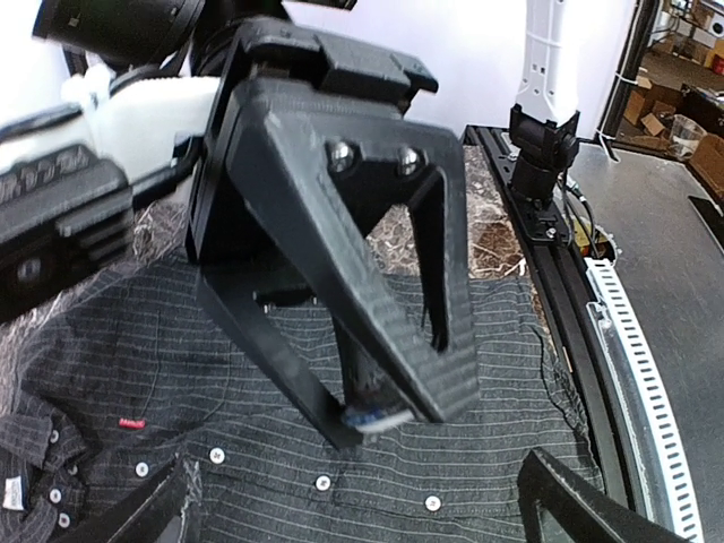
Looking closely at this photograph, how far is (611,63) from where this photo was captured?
526 millimetres

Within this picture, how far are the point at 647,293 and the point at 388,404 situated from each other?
0.469 m

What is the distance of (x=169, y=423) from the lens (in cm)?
28.5

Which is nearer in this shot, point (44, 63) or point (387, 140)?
point (387, 140)

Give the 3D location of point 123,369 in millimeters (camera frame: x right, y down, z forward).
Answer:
(-210, 88, 307)

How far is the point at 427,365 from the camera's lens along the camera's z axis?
0.080 meters

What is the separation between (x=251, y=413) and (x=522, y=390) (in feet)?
0.780

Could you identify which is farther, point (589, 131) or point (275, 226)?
point (589, 131)

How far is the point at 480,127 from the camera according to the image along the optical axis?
0.656m

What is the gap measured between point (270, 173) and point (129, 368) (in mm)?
317

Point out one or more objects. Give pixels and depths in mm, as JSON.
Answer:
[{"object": "brooch", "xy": [377, 420], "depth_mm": 96}, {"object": "small red tag", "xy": [132, 423], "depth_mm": 287}]

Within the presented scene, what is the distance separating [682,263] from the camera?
1.405 ft

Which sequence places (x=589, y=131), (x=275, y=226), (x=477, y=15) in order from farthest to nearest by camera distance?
(x=589, y=131) → (x=477, y=15) → (x=275, y=226)

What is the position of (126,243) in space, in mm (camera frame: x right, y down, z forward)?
(-60, -8, 91)

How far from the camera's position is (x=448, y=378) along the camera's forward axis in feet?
0.269

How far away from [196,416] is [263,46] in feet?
0.985

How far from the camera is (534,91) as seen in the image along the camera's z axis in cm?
36.9

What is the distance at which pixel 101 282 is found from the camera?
0.397 meters
